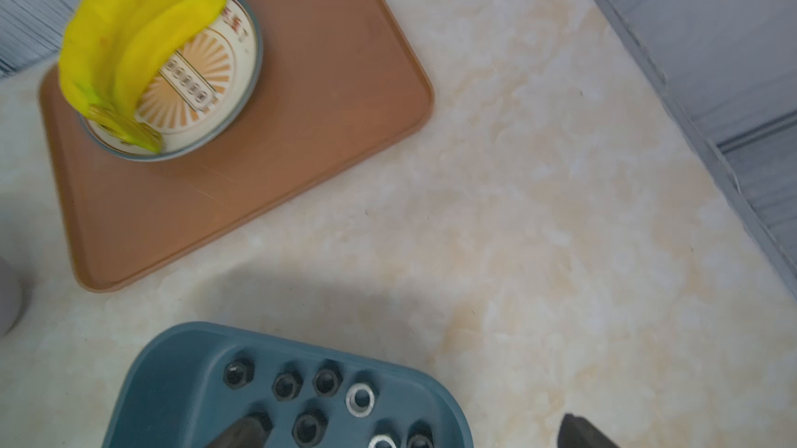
### What direction, left or right, puts the gripper in line with the black nut located at (240, 369)?
left

### up or down in the cam view to aim at the tray located at (343, 92)
up

### Left/right offset of the tray located at (343, 92) with respect to the end effector? (Unit: cm)
left 7.3

### How much farther forward along the gripper's pointing direction is the tray located at (343, 92) than the fingertips? (Unit: cm) Digits only.
29.1

### Determine if the end effector, advanced 6 cm along its pointing direction, would still be short of the black nut located at (240, 369).
Yes

